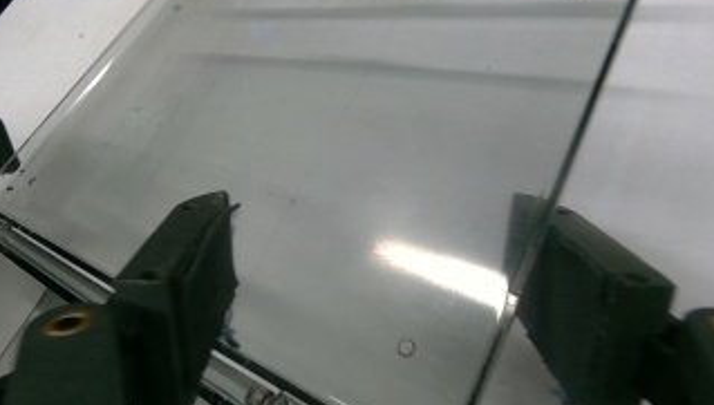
- Find the real distance, not the image one, between the surface at x=439, y=249 and the surface at x=316, y=41. Answer in m. Reply in plain English.
- The distance is about 0.115 m.
- Find the real distance, not the image one, between the surface at x=395, y=359 and the surface at x=408, y=112. Answer in m. Reply in plain English.
- The distance is about 0.080 m.
- Find the real distance, not the image one, between the surface at x=287, y=36 and the surface at x=636, y=271. Answer in m. Reply in plain English.
- The distance is about 0.179 m.
- How far away from the viewer does the surface at x=636, y=271 sit? Answer in m. Reply in plain English.
- About 0.070 m from the camera.
- Estimate the distance between the camera and the surface at x=316, y=41. Answer in m. Reply in plain English.
- 0.203 m from the camera.
- is the surface at x=287, y=36 more distant from the lens than the surface at x=379, y=124
- Yes
- Please tell me the depth of the surface at x=395, y=359 as seen from the camera. Answer in m. Reply in plain English.
- I'd say 0.120 m.
